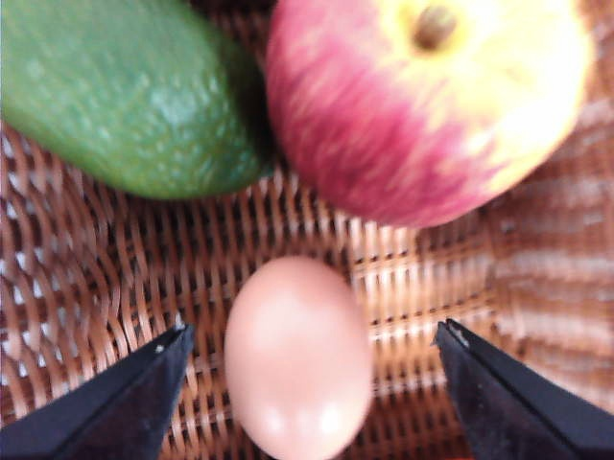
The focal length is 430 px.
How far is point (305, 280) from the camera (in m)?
0.12
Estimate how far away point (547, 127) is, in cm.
8.7
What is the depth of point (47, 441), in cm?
7.1
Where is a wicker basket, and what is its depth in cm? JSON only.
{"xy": [103, 264], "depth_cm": 14.5}
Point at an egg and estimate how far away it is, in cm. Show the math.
Pixel: (297, 356)
Edge pixels: (224, 358), (371, 358)
Size in pixels = 371 - 224 = 147 px
Physical size ≈ 4.2 cm
Distance = focal length · physical size / size in pixels = 430 · 4.2 / 147 = 12.3 cm
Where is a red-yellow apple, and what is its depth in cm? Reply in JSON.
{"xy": [414, 107], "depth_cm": 7.9}
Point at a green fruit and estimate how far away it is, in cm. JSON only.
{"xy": [132, 88], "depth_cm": 9.5}
